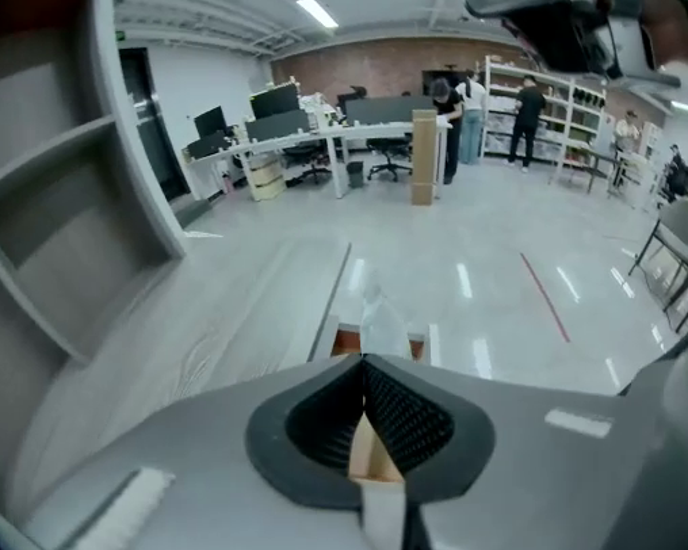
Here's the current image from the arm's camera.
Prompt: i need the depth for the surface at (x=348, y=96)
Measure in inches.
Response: about 135.7 in

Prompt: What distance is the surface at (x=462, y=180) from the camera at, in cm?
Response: about 230.8 cm

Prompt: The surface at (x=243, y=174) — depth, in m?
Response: about 3.718 m

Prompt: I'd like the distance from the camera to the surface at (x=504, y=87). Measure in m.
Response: about 2.252 m

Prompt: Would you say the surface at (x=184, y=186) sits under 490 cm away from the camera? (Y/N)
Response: Y

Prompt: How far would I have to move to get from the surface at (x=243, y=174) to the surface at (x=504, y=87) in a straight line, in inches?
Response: about 219.5 in

